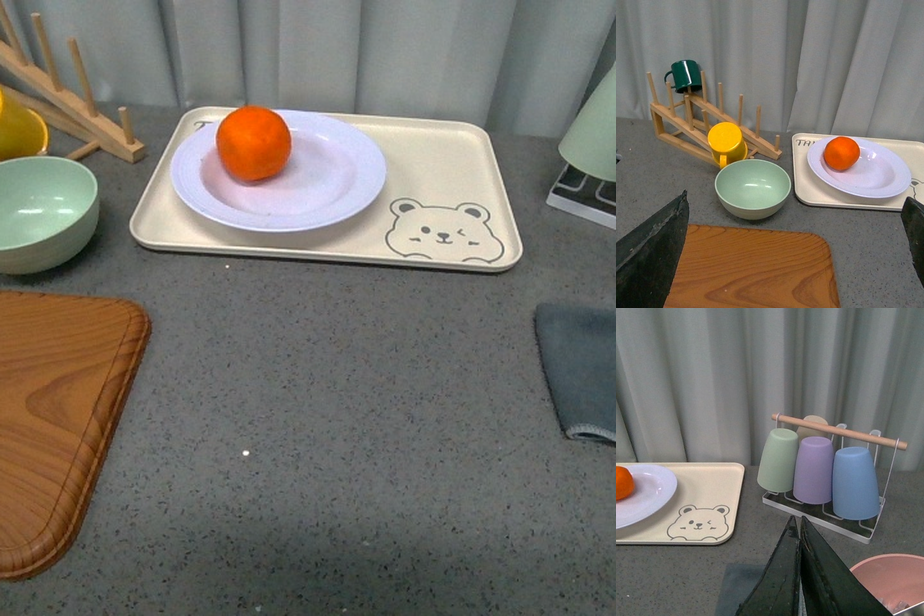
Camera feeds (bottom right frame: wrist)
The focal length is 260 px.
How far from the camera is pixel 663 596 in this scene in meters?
0.371

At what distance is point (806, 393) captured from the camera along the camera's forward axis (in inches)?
25.27

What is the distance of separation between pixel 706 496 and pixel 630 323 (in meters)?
0.386

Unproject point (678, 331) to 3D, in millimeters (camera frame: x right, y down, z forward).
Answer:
(-194, -278, 542)

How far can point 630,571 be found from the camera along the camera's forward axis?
0.408 meters

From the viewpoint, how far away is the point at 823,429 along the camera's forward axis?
1.585 ft

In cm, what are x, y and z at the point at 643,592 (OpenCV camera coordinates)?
(-18.9, 19.6, 37.6)

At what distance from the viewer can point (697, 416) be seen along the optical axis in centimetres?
63.3

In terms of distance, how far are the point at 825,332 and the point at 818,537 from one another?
1.850 feet

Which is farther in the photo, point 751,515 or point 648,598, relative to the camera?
point 751,515

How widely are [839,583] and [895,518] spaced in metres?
0.509

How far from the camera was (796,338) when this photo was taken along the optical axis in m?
0.575

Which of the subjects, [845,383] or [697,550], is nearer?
[697,550]

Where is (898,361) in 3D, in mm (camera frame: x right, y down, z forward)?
(296, -232, 587)

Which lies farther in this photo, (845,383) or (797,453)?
(845,383)

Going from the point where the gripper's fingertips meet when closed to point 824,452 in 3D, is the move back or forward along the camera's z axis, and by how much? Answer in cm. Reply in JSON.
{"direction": "forward", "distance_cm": 32.9}

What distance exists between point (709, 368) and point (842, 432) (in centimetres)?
32.1

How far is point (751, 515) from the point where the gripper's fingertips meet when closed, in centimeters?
43.1

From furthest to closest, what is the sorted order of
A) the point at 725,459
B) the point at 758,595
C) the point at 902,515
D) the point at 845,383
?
the point at 725,459 → the point at 845,383 → the point at 902,515 → the point at 758,595

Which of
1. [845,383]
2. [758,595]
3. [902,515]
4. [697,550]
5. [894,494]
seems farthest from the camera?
[845,383]

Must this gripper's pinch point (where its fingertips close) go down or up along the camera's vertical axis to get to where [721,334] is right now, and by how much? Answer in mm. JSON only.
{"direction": "up", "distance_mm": 290}

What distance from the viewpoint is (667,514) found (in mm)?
524

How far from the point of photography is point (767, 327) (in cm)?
54.1

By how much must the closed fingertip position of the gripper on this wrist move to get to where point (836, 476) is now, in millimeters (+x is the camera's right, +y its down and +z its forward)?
(101, 0, 321)

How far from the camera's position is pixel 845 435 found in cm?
46.2

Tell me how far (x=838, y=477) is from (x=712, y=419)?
0.356 m

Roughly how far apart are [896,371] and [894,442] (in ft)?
0.921
